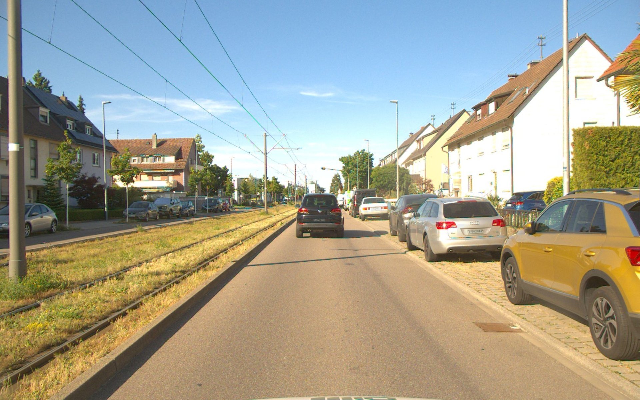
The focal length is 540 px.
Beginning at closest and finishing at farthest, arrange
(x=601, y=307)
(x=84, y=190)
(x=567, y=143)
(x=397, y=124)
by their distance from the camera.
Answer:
1. (x=601, y=307)
2. (x=567, y=143)
3. (x=397, y=124)
4. (x=84, y=190)

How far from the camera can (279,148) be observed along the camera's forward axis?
49354 mm

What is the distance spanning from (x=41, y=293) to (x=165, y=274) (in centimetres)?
243

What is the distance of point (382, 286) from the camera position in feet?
31.1

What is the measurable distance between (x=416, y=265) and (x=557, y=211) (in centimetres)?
595

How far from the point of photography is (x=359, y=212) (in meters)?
41.0

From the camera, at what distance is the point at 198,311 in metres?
7.27

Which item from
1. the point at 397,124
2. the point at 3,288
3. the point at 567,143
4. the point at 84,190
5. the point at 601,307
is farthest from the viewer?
the point at 84,190

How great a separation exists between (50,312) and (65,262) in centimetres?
675

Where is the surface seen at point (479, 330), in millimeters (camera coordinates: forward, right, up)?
(6347, 1824, -1508)

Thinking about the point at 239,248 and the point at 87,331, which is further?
the point at 239,248

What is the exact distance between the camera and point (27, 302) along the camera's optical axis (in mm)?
8107

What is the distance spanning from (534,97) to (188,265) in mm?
27804

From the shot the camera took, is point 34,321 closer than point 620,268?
No

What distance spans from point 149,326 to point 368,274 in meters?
5.52

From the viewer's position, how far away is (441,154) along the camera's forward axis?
62.6 m

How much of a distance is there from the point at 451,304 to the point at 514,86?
1439 inches

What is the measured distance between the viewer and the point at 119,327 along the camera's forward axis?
251 inches

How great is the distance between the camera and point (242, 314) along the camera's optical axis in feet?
23.1

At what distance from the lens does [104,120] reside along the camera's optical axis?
41.2 meters

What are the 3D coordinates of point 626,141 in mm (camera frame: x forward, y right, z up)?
(12135, 6791, 1187)

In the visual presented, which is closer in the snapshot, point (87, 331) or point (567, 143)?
point (87, 331)

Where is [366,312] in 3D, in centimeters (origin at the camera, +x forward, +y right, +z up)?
(728, 56, -150)
